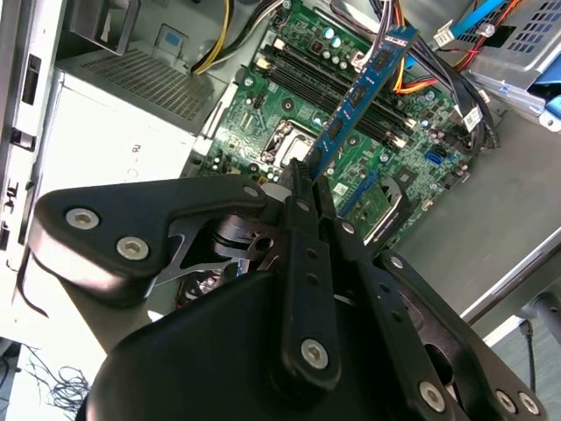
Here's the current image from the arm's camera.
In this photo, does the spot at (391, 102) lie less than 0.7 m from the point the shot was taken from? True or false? true
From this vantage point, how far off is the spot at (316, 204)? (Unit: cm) 14.6 cm
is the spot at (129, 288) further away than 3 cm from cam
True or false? true
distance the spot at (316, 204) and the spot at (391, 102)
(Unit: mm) 224 mm
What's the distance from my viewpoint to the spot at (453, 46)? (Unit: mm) 285 mm
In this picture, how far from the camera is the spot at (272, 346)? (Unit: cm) 6.9 cm
